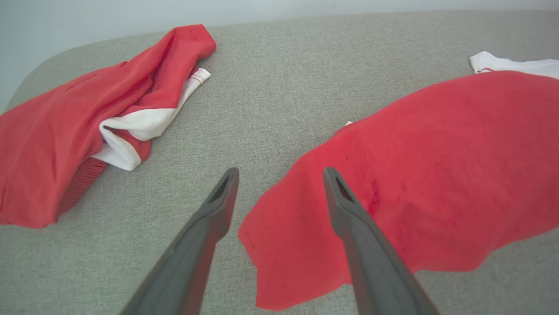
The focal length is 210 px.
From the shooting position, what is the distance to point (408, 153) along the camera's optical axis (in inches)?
4.84

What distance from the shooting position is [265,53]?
25.3 cm

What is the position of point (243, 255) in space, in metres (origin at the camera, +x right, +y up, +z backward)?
(-0.026, -0.076, -0.156)

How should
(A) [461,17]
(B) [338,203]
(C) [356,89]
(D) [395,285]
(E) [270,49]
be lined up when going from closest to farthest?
(D) [395,285] → (B) [338,203] → (C) [356,89] → (E) [270,49] → (A) [461,17]

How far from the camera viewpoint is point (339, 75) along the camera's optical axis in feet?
0.752

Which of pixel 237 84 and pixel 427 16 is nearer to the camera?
pixel 237 84

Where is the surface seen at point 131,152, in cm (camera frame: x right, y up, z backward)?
(-12.0, -0.1, -17.0)

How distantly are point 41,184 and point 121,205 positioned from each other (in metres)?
0.055

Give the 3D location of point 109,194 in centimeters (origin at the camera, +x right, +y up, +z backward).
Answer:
(-14.6, -3.7, -17.9)

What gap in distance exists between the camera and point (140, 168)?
0.188 m

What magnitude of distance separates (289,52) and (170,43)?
0.138m

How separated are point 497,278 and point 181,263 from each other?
0.217 m

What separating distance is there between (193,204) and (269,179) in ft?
0.213

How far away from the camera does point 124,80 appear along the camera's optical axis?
186 millimetres

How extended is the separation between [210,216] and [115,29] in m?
0.514

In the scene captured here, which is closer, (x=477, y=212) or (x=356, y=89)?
(x=477, y=212)

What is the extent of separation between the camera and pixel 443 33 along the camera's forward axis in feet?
0.881

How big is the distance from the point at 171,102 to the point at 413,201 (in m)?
0.201

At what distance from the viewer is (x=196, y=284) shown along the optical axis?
61mm

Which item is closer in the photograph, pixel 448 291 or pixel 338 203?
pixel 338 203

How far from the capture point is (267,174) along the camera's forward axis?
0.179 metres

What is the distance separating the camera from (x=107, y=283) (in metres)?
0.153

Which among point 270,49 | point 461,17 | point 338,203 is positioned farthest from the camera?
point 461,17
